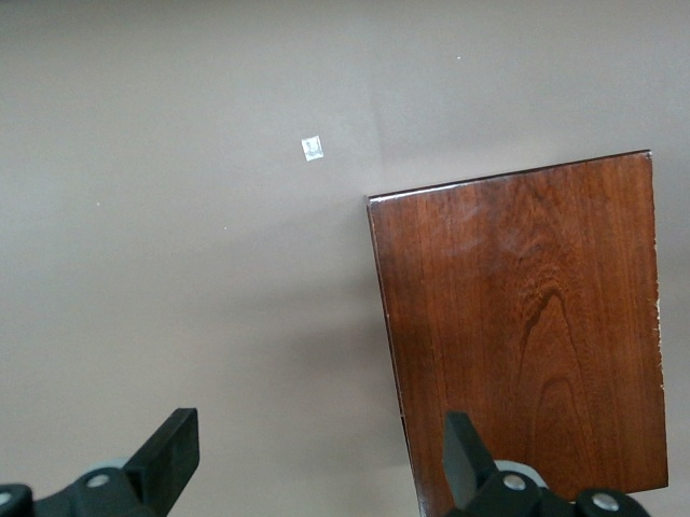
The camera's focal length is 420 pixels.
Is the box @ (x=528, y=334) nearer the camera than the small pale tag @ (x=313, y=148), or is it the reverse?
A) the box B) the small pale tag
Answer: A
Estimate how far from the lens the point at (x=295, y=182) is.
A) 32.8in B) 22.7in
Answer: B
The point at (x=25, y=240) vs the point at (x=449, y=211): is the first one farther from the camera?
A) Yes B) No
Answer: A
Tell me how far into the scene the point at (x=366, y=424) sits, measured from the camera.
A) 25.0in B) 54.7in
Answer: A
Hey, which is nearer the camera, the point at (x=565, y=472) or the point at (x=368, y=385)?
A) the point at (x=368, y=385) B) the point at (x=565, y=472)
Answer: B
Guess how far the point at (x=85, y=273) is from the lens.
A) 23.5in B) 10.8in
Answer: A
